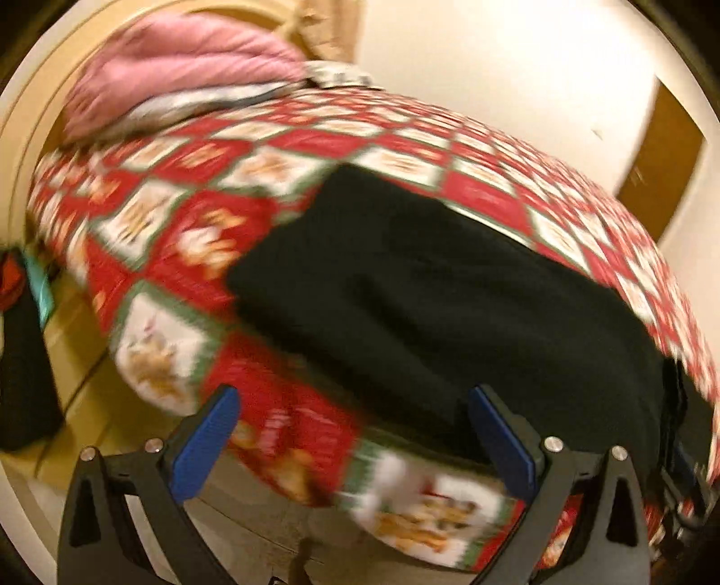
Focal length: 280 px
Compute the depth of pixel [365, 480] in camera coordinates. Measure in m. That's 0.102 m.
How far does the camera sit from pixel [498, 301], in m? 0.134 m or so.
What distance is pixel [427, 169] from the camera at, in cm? The camera is 25.5 cm from pixel [427, 169].
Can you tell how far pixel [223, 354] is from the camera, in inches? 4.9 in.
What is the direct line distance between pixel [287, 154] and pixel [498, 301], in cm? Approximately 21.9 cm.
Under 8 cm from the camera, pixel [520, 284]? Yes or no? No
